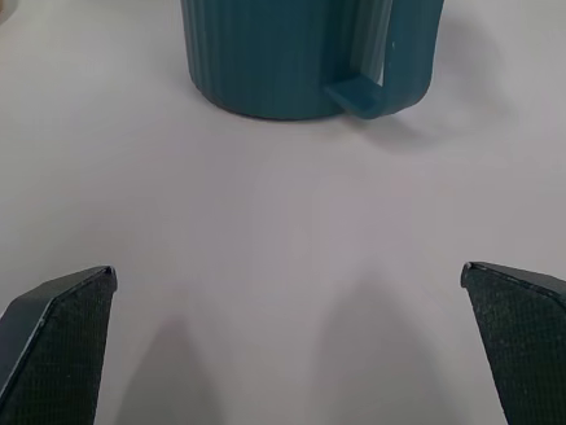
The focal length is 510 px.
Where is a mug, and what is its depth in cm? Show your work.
Pixel: (298, 30)
Opposite edges: (184, 34), (437, 34)
Size in the image = 437 − 184 = 253 px
Physical size ≈ 8.9 cm
Distance from the camera = focal length × physical size / size in the image = 510 × 8.9 / 253 = 17.9 cm
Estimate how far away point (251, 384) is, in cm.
11.9
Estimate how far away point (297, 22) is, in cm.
16.4
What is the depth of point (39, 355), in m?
0.07
